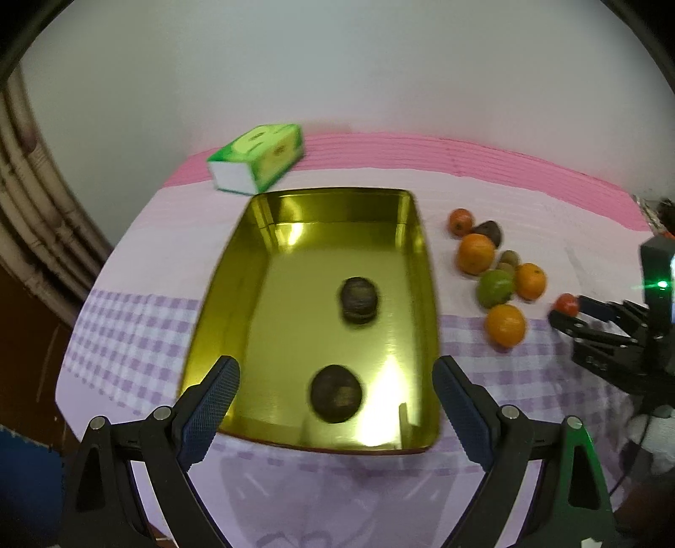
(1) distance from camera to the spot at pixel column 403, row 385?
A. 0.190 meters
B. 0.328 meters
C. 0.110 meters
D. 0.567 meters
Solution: A.
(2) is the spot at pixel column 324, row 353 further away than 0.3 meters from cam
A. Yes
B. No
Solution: B.
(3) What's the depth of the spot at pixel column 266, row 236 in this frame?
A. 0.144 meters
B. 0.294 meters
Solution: B.
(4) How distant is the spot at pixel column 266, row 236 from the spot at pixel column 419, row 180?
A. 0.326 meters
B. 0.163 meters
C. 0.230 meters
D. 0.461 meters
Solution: C.
